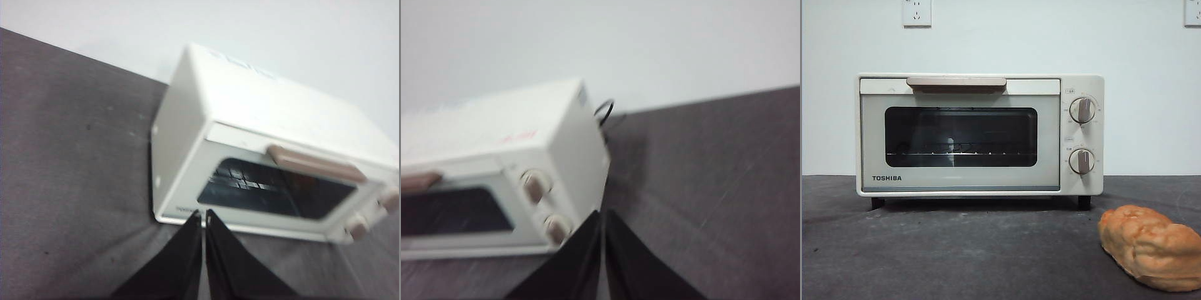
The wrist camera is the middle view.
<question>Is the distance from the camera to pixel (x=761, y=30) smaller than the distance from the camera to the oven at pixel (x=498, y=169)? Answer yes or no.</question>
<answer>no</answer>
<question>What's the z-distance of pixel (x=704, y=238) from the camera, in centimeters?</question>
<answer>Approximately 40.0 centimeters.</answer>
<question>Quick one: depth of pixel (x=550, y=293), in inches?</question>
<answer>Maybe 2.7 inches.</answer>
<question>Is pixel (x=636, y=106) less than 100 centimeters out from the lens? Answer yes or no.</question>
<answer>yes</answer>
